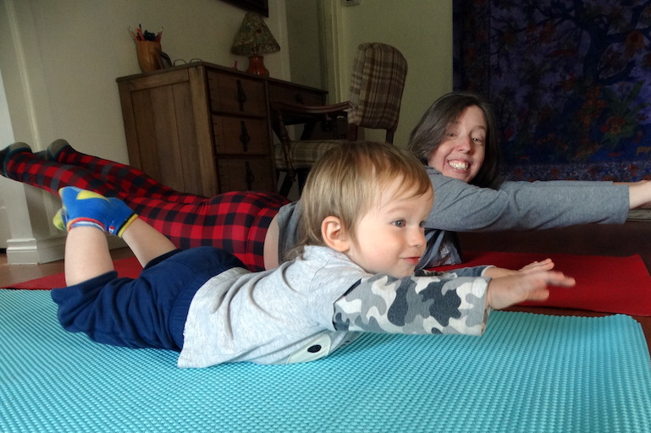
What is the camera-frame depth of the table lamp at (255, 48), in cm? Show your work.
Edge pixels: (247, 11), (267, 76)
True span across the view ~ 38.2 cm
Span in the image = sqrt((267 - 247)**2 + (76 - 11)**2) = 68 px
Focal length ~ 490 px
Depth = focal length * true span / span in the image = 490 * 38.2 / 68 = 275.3 cm
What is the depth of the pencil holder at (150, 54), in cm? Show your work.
Edge pixels: (148, 40), (148, 72)
True span across the view ~ 14.7 cm
Span in the image = 72 - 40 = 32 px
Depth = focal length * true span / span in the image = 490 * 14.7 / 32 = 225.1 cm
